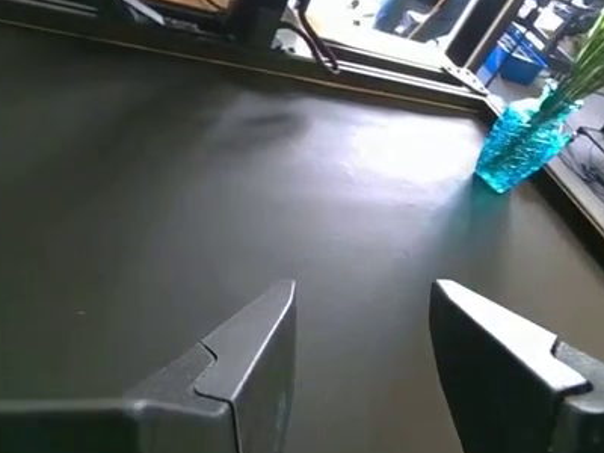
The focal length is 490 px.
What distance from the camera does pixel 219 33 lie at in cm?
51.8

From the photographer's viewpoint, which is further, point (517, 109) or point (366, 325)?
point (517, 109)

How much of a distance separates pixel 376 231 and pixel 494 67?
3.351m

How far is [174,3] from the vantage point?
53.1 cm

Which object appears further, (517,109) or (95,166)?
(517,109)

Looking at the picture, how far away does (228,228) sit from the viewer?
360 mm

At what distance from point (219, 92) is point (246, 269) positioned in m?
0.215

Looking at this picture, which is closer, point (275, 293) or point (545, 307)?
point (275, 293)

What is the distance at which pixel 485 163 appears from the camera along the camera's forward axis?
0.563 metres

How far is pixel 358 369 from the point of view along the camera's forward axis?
1.049ft

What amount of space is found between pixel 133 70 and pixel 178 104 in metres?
0.057

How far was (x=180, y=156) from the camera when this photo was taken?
1.293ft

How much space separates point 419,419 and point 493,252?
222 millimetres

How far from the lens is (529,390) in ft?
0.210

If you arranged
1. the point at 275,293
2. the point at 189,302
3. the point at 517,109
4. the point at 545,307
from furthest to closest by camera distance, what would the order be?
the point at 517,109 > the point at 545,307 > the point at 189,302 > the point at 275,293

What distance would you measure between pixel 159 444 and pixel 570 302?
51.3 cm

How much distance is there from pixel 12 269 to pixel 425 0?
9.800 feet

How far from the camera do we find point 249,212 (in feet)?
1.251

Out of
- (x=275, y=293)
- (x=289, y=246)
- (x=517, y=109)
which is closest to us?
(x=275, y=293)

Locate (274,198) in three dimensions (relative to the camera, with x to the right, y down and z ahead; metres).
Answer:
(-0.022, -0.023, 0.402)

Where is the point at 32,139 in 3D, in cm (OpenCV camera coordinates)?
(-18.8, -6.1, 34.7)

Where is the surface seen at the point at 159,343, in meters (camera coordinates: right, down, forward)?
(-0.080, 0.066, 0.280)

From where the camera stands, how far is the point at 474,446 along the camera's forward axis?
8.2 cm
